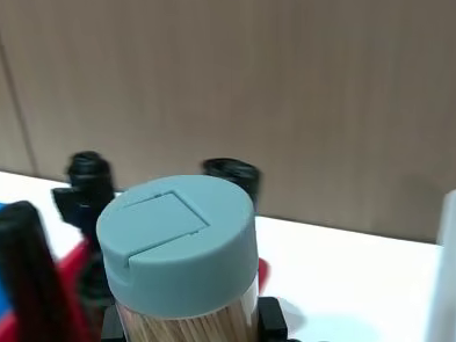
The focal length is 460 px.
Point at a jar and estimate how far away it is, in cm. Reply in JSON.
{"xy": [178, 235], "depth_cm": 12.2}
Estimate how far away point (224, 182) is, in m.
0.143
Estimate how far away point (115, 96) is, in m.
0.579
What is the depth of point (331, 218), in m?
0.532
